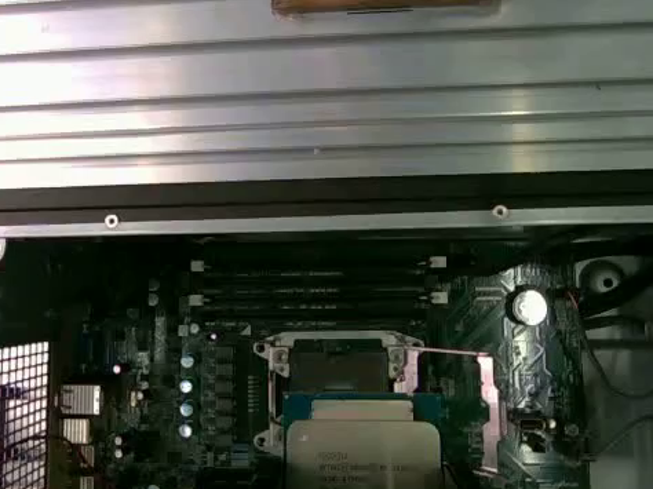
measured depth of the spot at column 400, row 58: 370 millimetres
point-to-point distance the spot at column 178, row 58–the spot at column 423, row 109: 175 millimetres
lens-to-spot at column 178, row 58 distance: 375 millimetres
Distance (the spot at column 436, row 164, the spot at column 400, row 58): 77 millimetres
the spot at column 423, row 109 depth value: 368 millimetres
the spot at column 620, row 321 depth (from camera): 347 millimetres
